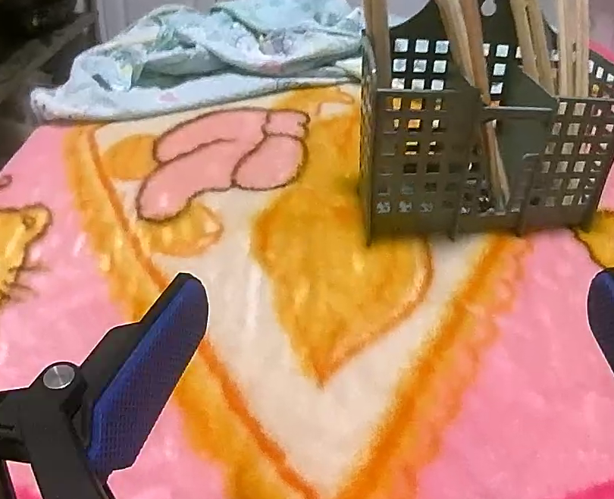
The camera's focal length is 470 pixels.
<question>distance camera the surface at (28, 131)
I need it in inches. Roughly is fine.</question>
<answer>40</answer>
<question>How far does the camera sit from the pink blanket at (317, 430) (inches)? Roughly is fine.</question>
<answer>8</answer>
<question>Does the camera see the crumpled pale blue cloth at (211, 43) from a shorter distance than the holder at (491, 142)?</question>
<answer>nope</answer>
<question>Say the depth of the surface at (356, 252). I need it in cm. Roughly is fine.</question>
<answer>30</answer>
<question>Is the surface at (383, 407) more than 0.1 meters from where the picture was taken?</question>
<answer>yep</answer>
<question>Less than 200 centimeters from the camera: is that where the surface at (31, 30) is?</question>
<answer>yep</answer>
